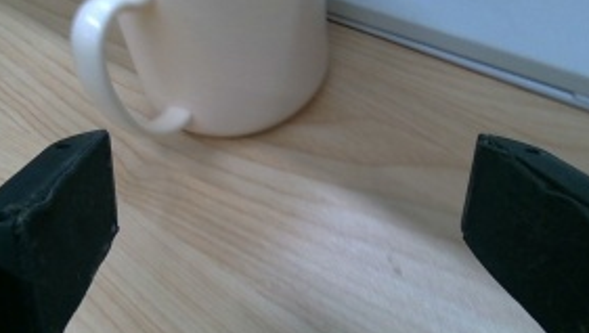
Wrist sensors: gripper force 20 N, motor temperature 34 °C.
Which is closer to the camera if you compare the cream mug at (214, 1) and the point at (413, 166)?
The cream mug at (214, 1).
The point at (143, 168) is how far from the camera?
18.7cm.
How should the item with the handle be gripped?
Gently, by the handle or rim, keeping it upright.
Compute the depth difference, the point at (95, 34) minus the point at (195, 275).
-3.8cm.
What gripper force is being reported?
The reported gripper force is 20 N.
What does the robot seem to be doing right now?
It seems to be moving its open gripper near a mug, perhaps to pick it up.
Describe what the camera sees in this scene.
A cream mug stands on a light wooden surface with visible grain, its handle pointing to the left. A pale, flat-sided object with a straight edge is at the upper right. Two dark gripper fingers reach in from the left and right sides, with nothing between them.
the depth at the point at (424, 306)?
14.9cm.
